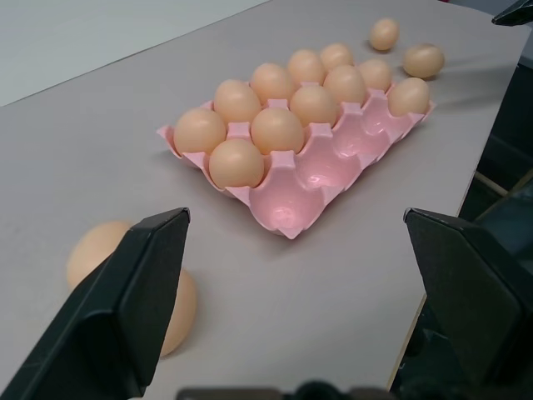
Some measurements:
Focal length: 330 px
1. how wide would u say the egg at (x=236, y=162) is
Give it in cm. Reply in plain English.
Maybe 3.6 centimetres.
2. Estimate the camera's range to the egg at (x=236, y=162). Give it in cm. Reply in plain English.
Estimated at 21.4 centimetres.
